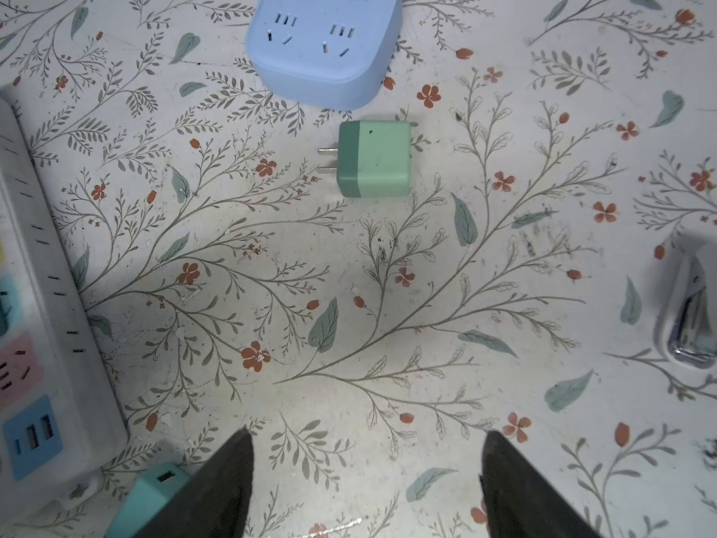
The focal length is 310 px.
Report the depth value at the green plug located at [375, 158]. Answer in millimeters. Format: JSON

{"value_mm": 190}

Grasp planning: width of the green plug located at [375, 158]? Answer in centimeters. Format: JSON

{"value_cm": 4.6}

